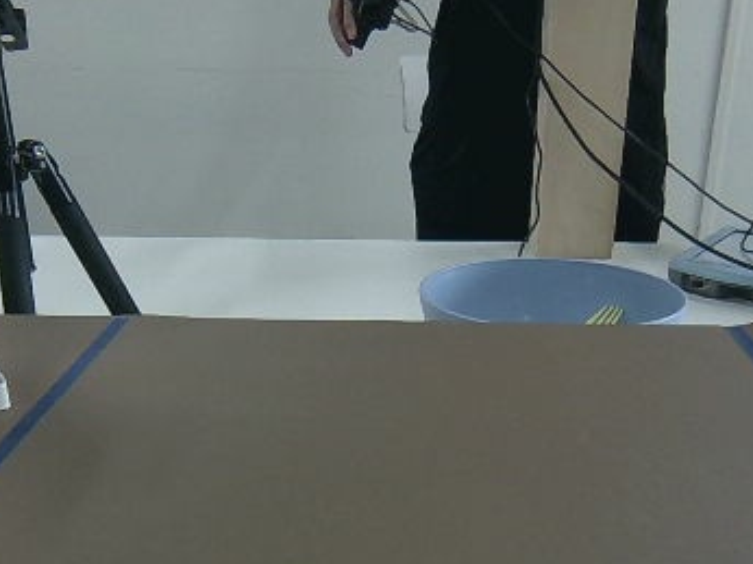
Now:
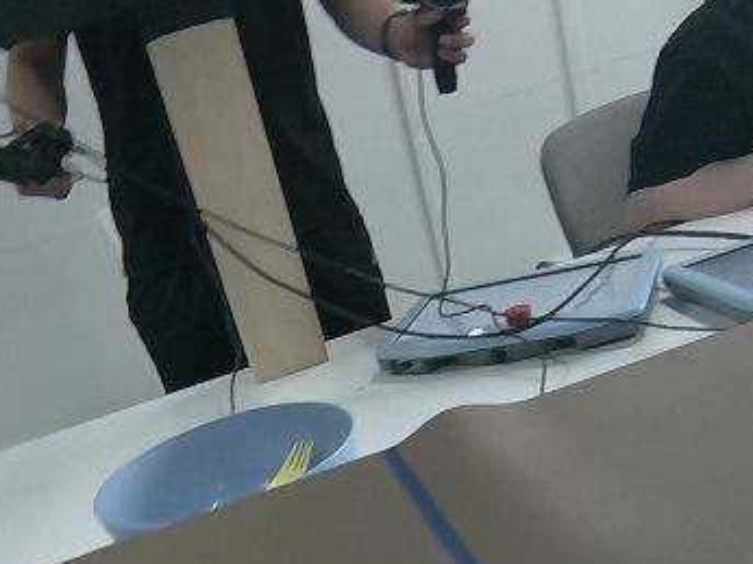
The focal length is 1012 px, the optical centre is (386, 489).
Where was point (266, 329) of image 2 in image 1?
[563, 206]
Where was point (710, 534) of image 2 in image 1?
out of view
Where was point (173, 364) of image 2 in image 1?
[435, 223]
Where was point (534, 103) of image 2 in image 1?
out of view
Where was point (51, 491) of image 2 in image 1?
[325, 284]
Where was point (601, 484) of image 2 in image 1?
out of view
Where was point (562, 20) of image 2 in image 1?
out of view
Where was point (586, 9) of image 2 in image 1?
out of view
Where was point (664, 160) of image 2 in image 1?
out of view
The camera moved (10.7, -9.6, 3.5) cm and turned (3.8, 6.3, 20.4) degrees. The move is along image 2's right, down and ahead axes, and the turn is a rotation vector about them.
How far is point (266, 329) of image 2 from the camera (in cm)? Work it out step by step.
Match in image 1: (563, 206)
Lens distortion: small
Without the rotation = (563, 206) rotated by (-3.8, -6.3, -20.4) degrees = (355, 255)
Shift in x = 355 - 266 = 89 px
Pixels from centre = 355 - 386 = -31 px
Depth = (focal length · move right - pixels from centre · move ahead) / shift = (1012 · 10.7 - (-31) · 3.5) / 89 = (10828.4 - (-108.5)) / 89 = 10936.9 / 89 = 122.9 cm
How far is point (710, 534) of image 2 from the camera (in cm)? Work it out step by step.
Match in image 1: out of view, so can't triangulate
Estimated depth ≈ 45.8 cm
